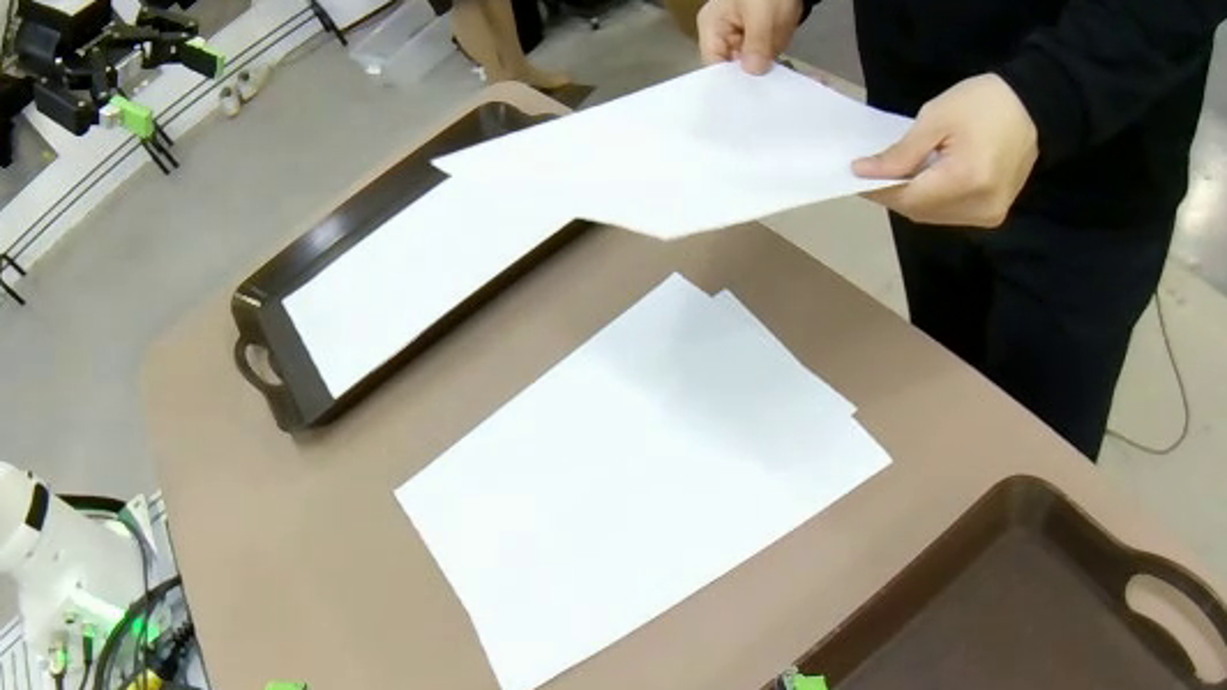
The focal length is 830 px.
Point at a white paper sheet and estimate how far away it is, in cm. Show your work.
Position in the image: (660, 455)
Edges: (455, 588), (793, 362)
Apparent span = √((793 - 455)² + (588 - 362)²) = 407 px
True span ≈ 29.5 cm
Distance = focal length × true span / apparent span = 830 × 29.5 / 407 = 60.2 cm
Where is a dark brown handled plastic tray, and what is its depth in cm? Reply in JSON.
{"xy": [999, 679], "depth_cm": 40.4}
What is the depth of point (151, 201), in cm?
378.3
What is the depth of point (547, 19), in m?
2.973
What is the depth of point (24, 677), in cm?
94.1
